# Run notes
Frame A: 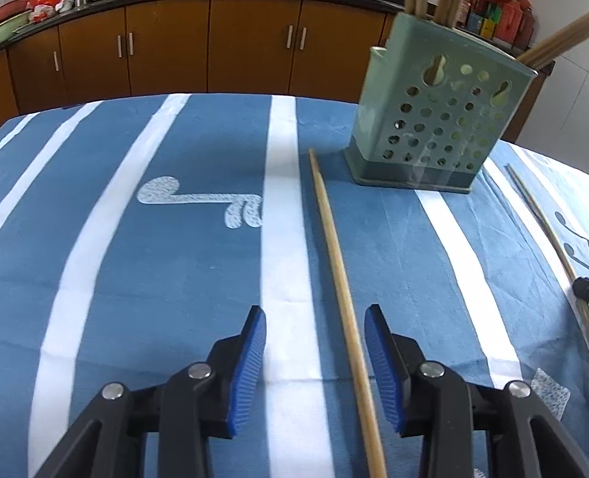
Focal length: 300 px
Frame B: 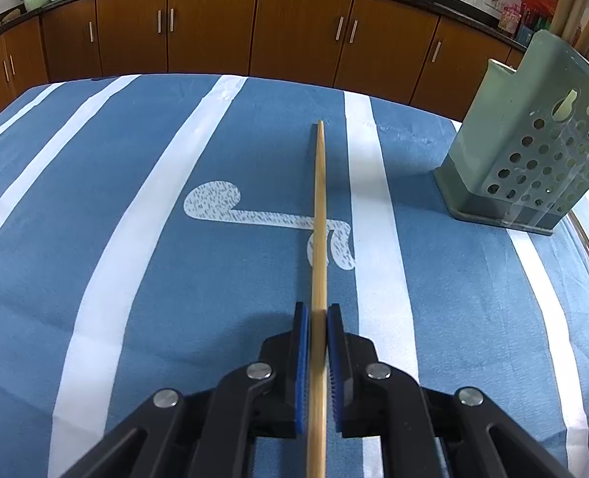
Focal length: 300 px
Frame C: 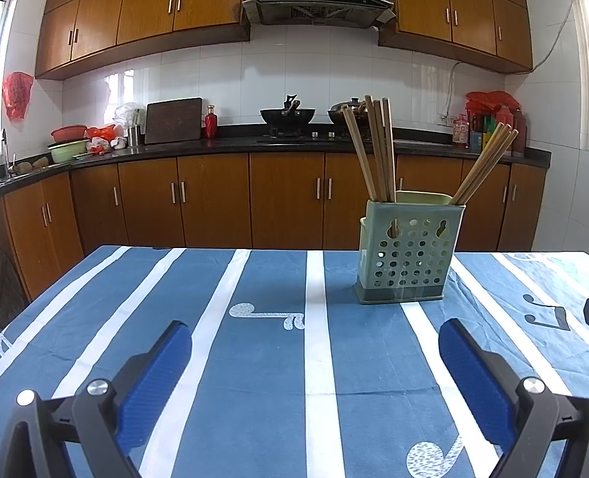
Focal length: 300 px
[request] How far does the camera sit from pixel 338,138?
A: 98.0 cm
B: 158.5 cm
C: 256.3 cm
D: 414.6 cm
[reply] B
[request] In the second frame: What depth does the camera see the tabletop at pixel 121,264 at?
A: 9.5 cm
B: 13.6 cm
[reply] B
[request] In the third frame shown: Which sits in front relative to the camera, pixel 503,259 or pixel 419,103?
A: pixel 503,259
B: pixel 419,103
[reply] A
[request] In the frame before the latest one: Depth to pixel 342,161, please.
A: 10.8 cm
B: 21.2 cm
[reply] B
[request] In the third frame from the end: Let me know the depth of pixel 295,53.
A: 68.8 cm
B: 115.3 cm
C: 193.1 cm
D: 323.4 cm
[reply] B
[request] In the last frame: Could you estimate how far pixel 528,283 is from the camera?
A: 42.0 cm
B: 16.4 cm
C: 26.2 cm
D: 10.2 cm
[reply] A
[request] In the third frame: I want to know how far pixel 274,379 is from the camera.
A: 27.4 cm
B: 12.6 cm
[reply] A
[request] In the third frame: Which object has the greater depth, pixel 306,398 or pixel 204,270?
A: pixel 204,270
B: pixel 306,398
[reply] A
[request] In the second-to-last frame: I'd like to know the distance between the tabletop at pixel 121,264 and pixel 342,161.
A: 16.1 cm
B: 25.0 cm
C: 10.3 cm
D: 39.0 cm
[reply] A
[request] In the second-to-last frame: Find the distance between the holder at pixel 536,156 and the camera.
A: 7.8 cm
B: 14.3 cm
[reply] B
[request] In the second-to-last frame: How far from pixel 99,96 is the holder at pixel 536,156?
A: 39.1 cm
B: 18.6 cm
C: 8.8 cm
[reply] A
